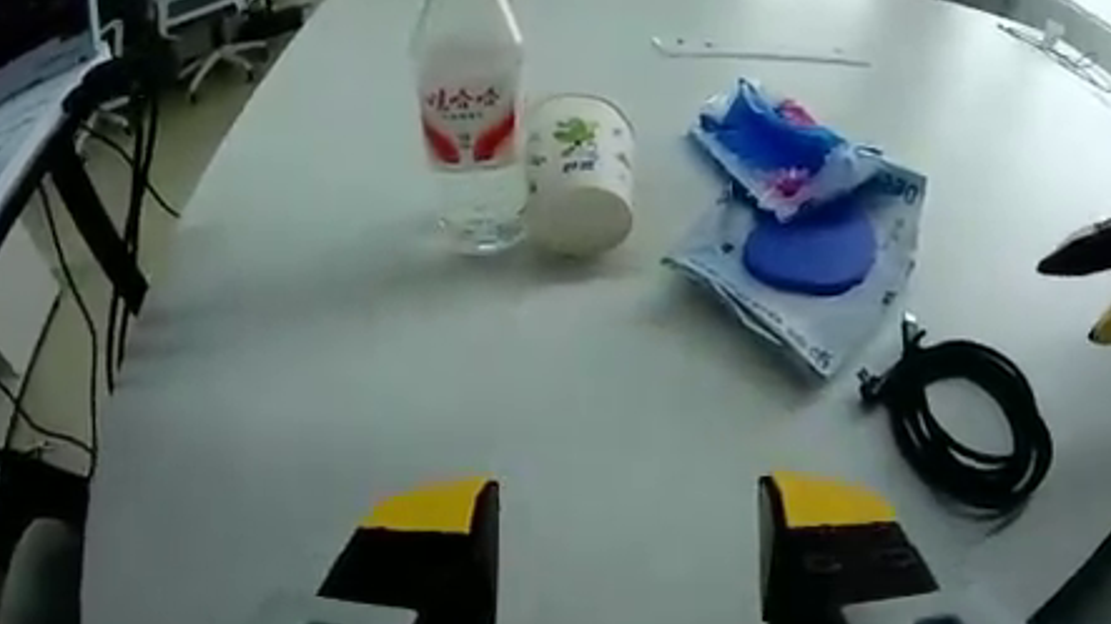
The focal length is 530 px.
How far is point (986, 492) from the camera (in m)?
0.190
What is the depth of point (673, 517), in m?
0.191
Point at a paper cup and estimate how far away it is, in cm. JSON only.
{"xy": [580, 174], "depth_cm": 26.7}
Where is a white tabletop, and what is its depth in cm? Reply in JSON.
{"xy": [640, 407], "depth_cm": 23.0}
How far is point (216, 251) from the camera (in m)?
0.269
